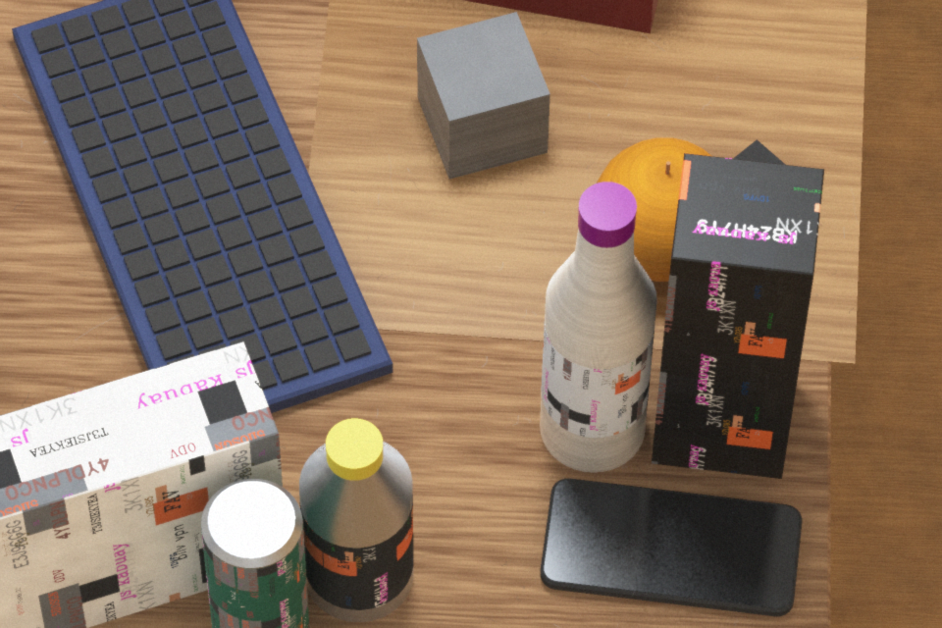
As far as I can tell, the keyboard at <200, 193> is 7.5 feet from the camera.
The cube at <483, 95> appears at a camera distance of 7.4 feet.
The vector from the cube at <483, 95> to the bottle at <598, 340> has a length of 0.8 feet.
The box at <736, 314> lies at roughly 6.7 feet from the camera.
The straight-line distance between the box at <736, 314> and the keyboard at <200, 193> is 1.2 feet.
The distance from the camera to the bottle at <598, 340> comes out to 6.8 feet.
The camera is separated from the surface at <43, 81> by 7.6 feet.
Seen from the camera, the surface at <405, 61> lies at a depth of 7.7 feet.
